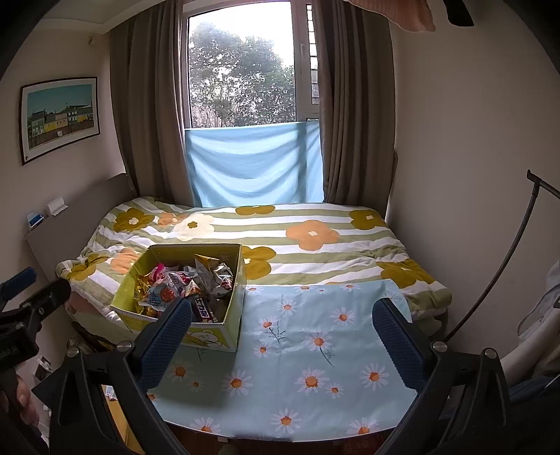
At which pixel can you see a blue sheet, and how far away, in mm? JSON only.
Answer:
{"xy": [252, 165], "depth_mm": 1569}

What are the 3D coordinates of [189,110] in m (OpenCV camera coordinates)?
(-0.716, -1.009, 1.363)

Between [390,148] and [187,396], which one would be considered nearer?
[187,396]

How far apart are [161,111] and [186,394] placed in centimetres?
168.1

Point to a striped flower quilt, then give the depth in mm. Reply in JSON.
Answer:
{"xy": [315, 238], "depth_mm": 1109}

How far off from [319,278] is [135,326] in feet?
2.252

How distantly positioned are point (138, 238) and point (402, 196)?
65.06 inches

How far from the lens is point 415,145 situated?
0.957m

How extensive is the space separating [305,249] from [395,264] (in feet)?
1.427

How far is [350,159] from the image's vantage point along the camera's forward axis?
136.8cm

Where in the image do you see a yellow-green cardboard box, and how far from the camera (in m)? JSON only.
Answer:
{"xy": [215, 338], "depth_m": 0.376}

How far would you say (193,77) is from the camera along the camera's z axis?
1.248 m

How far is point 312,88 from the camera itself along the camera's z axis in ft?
4.164

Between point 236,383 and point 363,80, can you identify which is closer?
point 236,383

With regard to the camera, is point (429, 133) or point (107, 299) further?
point (429, 133)

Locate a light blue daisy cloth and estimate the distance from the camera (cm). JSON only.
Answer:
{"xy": [315, 350], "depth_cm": 41.3}

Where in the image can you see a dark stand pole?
[507,259]

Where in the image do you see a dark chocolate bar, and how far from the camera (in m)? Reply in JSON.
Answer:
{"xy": [205, 312], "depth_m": 0.399}

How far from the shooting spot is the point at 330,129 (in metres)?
1.257

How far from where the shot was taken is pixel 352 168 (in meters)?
1.396

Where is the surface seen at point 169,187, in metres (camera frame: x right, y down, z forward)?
(-0.906, -0.417, 1.561)

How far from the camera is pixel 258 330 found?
46.4 centimetres

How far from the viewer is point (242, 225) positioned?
1238 mm
